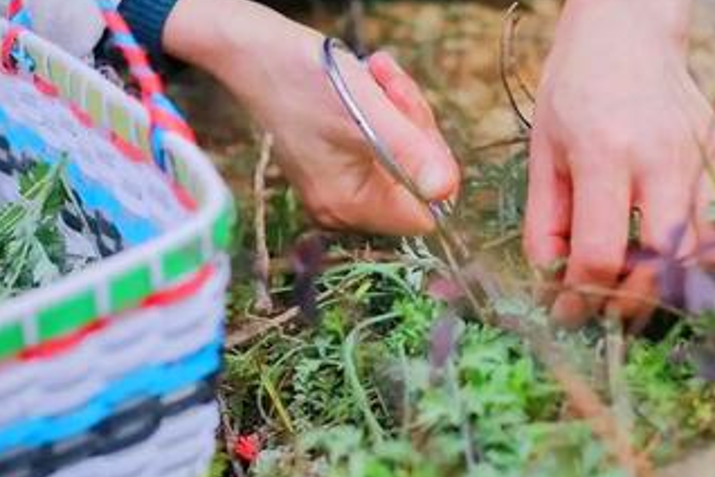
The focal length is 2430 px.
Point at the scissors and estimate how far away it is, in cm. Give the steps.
Pixel: (408, 183)
Opposite edges: (322, 43), (493, 313)
Span in pixels = √((493 − 322)² + (313 − 43)²) = 320 px
Real span ≈ 15.9 cm
Distance = focal length × real span ÷ span in pixels = 2430 × 15.9 ÷ 320 = 120.7 cm
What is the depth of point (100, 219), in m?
1.223
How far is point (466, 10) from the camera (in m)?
1.742
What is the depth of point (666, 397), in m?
1.121
